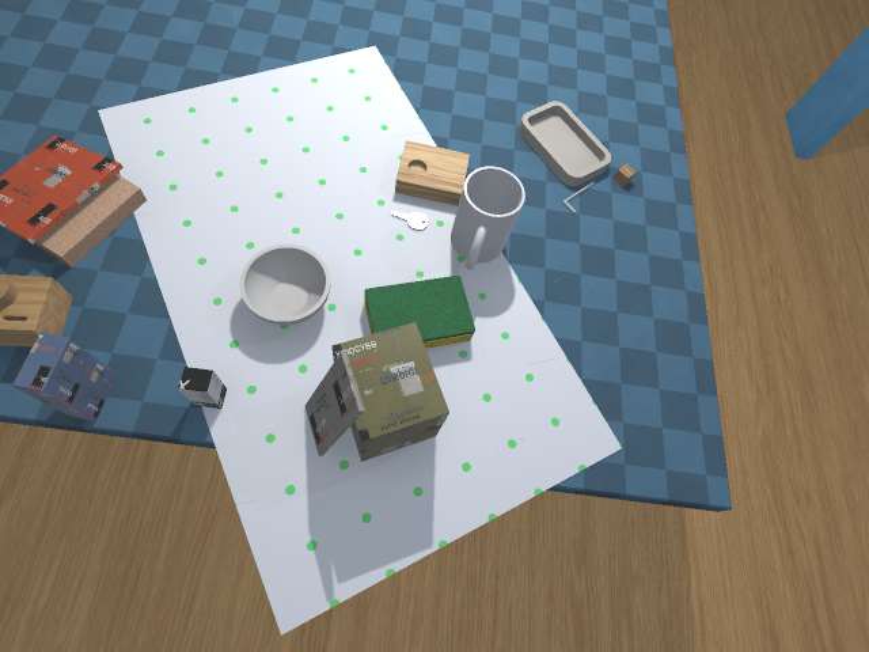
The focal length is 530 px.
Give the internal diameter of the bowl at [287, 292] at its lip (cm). 8cm
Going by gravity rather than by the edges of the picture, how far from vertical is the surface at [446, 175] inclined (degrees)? 90°
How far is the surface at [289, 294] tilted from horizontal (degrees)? 0°
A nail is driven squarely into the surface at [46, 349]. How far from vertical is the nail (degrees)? 0°
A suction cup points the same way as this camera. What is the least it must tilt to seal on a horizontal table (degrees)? 25°
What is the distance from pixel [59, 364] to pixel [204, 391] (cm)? 11cm
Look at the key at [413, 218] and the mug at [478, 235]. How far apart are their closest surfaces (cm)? 3cm
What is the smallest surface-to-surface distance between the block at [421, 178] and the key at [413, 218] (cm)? 2cm
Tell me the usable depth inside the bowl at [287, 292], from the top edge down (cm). 3cm
